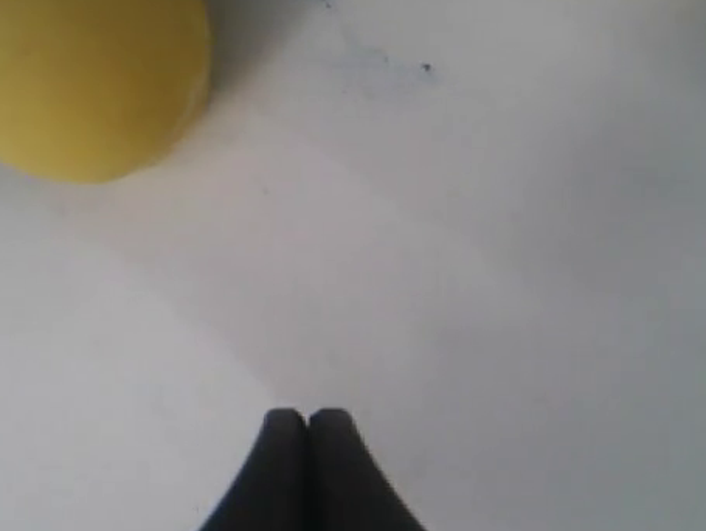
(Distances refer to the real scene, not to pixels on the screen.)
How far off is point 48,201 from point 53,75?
0.070 meters

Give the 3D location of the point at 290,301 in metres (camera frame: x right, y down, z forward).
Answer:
(-0.014, 0.008, 0.171)

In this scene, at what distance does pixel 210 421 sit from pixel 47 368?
0.161ft

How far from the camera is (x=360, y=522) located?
8.4 centimetres

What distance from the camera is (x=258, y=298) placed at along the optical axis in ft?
0.571

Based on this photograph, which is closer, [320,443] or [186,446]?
[320,443]

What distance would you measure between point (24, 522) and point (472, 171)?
13.6 centimetres

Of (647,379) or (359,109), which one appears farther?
(359,109)

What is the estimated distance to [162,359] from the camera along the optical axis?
0.179 metres

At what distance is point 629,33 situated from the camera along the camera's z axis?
0.518 ft

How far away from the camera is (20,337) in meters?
0.194

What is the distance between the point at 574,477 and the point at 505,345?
27 millimetres

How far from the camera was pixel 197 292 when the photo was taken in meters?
0.180

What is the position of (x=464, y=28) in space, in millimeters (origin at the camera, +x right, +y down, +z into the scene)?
(24, -52, 170)

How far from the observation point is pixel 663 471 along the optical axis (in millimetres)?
142

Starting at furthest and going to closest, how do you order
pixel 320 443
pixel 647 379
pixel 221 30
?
pixel 221 30 → pixel 647 379 → pixel 320 443

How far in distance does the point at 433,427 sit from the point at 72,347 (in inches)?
3.68

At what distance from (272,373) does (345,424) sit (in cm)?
6.2

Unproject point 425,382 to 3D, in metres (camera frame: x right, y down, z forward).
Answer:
(0.015, 0.024, 0.158)

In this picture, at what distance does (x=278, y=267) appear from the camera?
17.4 cm

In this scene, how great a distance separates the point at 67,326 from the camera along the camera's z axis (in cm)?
19.0

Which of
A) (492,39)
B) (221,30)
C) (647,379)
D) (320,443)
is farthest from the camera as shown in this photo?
(221,30)

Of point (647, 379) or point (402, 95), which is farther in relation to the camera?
point (402, 95)
